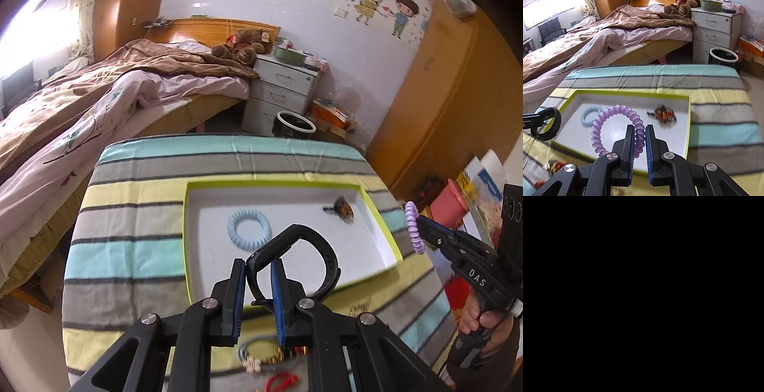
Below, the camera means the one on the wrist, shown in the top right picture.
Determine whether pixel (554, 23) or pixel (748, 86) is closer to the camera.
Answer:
pixel (748, 86)
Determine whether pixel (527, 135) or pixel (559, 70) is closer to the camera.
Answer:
pixel (527, 135)
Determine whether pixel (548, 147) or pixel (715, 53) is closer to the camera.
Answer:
pixel (548, 147)
